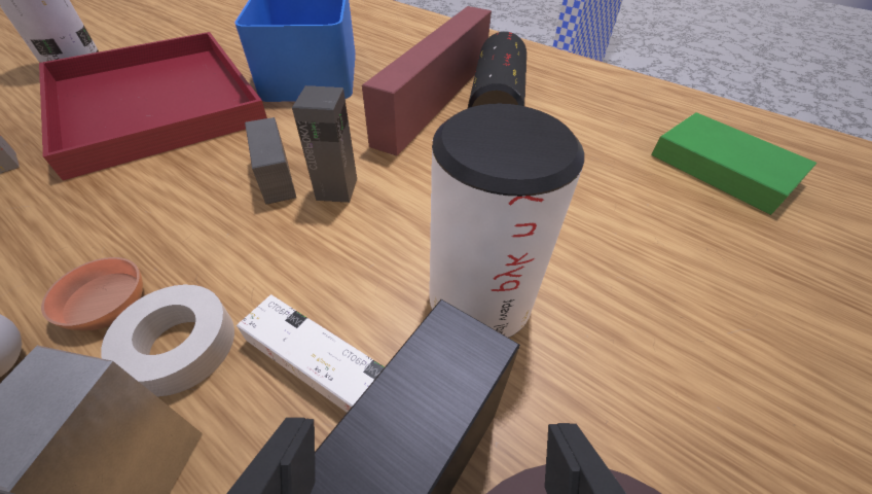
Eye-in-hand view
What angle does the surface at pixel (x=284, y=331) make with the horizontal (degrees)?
0
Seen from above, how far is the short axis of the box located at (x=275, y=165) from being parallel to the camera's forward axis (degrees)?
68
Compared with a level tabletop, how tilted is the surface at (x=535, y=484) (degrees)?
0
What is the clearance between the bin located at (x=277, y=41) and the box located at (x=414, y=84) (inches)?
2.8
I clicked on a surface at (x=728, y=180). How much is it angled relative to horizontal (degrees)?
90
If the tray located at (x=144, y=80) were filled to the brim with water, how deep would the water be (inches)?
0.8
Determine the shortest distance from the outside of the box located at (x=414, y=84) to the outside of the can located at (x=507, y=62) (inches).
0.2
